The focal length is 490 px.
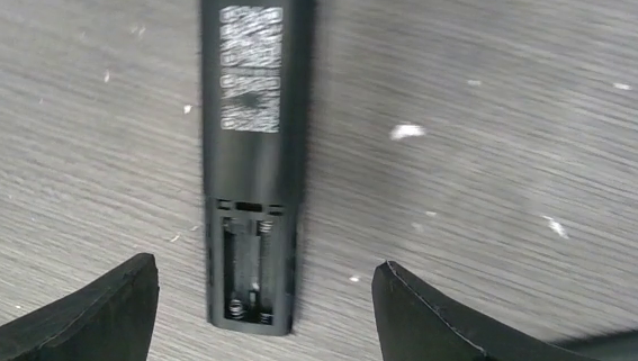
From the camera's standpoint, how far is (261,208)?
18.3 centimetres

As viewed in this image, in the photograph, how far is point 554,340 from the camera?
0.645 feet

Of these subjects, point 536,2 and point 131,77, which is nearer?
point 536,2

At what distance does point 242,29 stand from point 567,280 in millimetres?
149

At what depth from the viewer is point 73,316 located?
90 millimetres

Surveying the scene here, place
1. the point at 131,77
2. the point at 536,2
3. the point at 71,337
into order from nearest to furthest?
the point at 71,337 < the point at 536,2 < the point at 131,77

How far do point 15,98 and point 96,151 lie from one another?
4.1 cm

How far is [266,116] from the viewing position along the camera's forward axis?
6.67 inches

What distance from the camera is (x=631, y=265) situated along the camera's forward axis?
0.604 ft

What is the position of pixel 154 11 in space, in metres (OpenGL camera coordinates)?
(-0.061, 0.062, -0.178)

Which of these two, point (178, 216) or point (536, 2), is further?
point (178, 216)

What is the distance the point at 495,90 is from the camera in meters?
0.173

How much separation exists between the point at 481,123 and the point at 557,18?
3.8 centimetres

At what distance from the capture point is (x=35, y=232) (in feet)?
0.698

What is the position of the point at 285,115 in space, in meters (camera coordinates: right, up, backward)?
(-0.012, 0.022, -0.170)

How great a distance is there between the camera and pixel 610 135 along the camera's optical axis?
17.2cm

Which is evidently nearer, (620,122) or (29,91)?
(620,122)

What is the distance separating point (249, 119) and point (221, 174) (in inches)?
0.92

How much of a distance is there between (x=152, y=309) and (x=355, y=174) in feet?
0.291

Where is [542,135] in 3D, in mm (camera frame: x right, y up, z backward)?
(76, 15, -175)

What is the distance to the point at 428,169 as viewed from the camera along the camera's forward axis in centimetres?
18.3

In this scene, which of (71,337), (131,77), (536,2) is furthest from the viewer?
(131,77)

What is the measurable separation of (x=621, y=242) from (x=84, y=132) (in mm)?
210
